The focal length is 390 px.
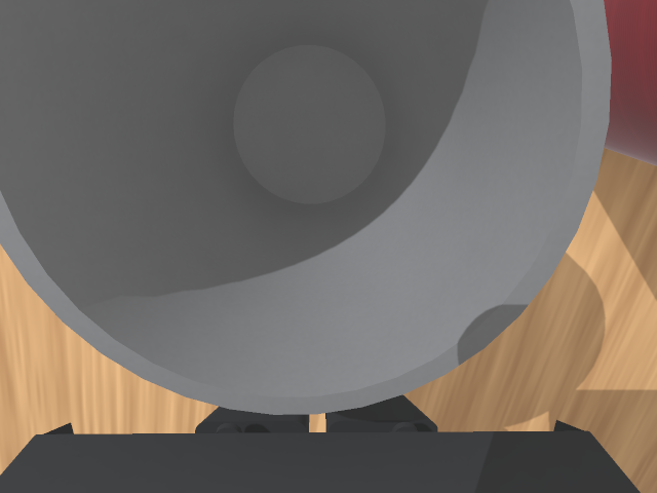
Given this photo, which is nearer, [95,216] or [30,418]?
[95,216]

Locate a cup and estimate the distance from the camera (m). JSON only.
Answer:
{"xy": [296, 182], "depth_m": 0.118}

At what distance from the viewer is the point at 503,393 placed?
148 mm

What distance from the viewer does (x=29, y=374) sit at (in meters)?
0.14

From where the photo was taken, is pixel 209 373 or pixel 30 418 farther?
pixel 30 418

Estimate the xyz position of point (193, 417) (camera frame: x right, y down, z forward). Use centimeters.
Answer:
(-5.2, 6.6, 15.1)

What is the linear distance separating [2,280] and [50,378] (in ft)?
0.13

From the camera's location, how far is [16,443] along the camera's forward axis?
0.15 meters

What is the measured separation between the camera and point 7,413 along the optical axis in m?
0.15

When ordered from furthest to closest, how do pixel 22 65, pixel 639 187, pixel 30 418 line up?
pixel 30 418 > pixel 639 187 > pixel 22 65

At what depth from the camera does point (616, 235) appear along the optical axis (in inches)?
5.06

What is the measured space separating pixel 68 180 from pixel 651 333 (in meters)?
0.18

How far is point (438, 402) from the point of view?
0.490 feet

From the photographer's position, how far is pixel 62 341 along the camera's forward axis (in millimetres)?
140

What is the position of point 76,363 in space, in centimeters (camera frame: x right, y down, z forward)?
(-9.2, 4.2, 14.3)

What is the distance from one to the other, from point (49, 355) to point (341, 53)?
5.64 inches

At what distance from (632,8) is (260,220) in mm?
85

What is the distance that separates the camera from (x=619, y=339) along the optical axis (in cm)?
14.1
